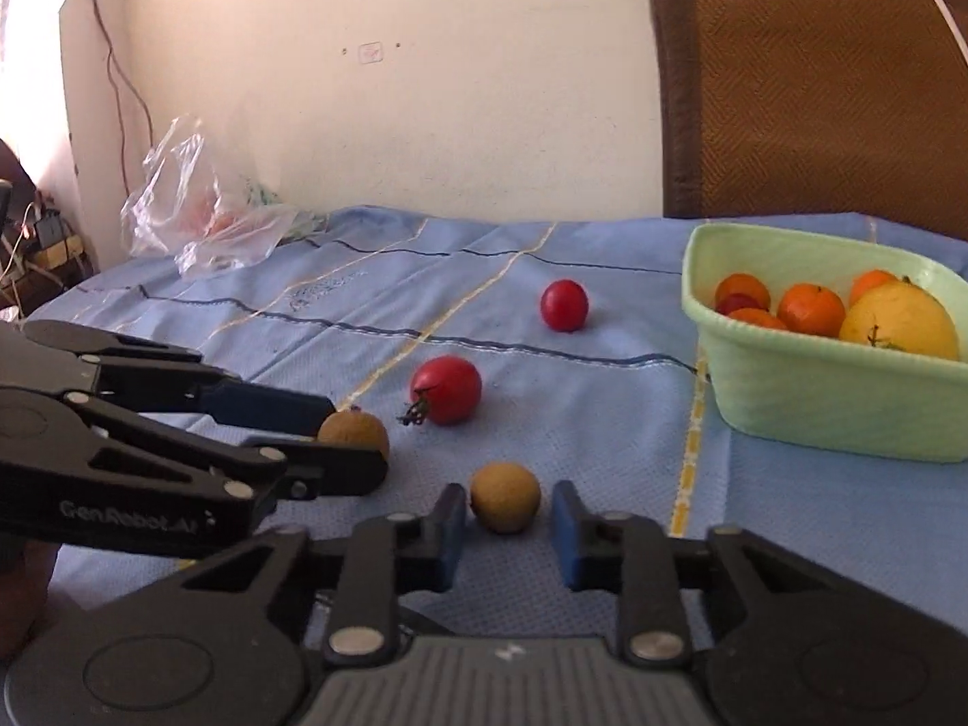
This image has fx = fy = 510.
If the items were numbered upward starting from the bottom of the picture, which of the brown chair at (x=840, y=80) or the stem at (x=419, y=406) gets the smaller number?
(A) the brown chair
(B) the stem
B
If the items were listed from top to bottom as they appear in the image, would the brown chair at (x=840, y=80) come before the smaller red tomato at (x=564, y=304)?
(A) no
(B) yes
B
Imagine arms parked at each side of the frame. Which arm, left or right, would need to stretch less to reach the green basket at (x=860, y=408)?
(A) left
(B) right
B
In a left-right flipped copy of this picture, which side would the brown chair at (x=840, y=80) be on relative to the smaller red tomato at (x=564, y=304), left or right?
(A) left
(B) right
A
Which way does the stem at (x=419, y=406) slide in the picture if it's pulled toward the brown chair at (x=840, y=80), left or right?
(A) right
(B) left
A
